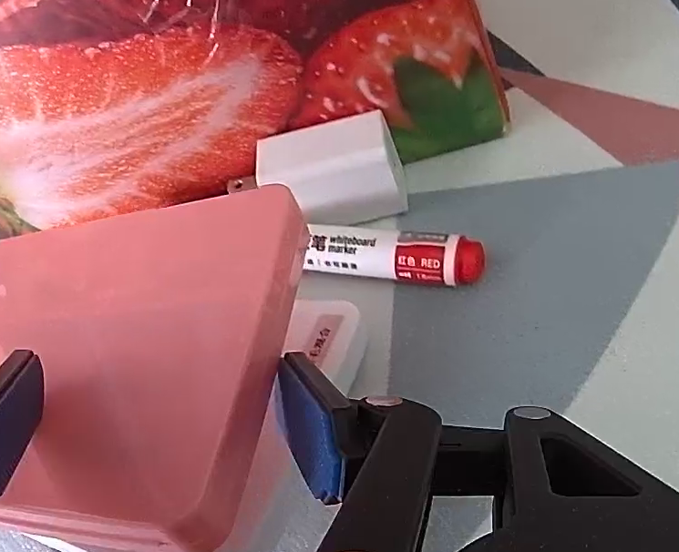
<question>How far do you reckon the spot at pixel <473, 163> is from the spot at pixel <82, 81> in mm?</question>
<answer>144</answer>
<question>Can you tell me which is farther away, the spot at pixel <82, 81> or the spot at pixel <261, 344>?</question>
<answer>spot at pixel <82, 81></answer>
<question>How far does the camera sit from the spot at pixel <354, 188> in mm?</question>
<answer>231</answer>
